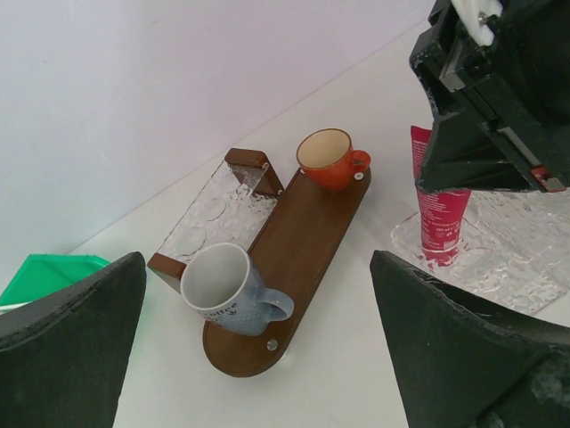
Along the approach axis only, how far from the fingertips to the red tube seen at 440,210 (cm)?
9.8
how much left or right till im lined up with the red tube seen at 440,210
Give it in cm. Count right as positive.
+13.2
